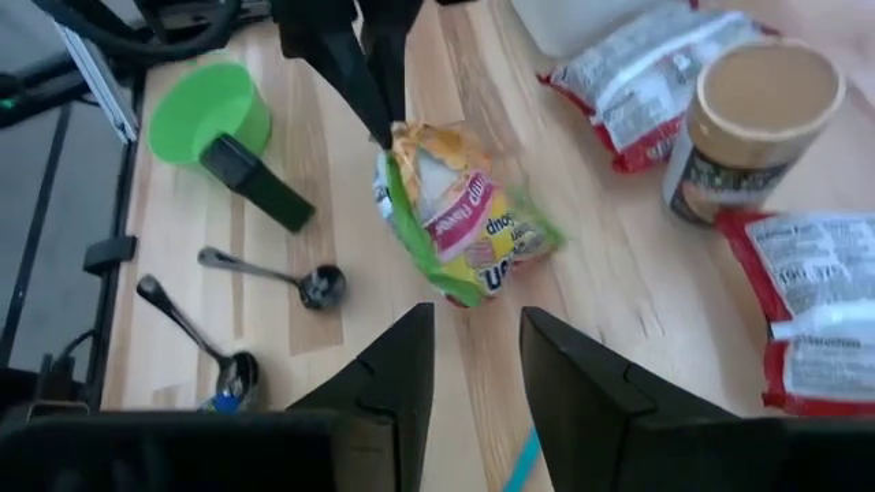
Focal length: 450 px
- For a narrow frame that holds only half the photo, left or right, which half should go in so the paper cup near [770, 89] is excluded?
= left
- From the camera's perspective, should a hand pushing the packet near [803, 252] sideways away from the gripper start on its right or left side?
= left
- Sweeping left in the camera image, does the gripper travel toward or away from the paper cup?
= away from
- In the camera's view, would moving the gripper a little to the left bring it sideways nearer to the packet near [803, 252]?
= no
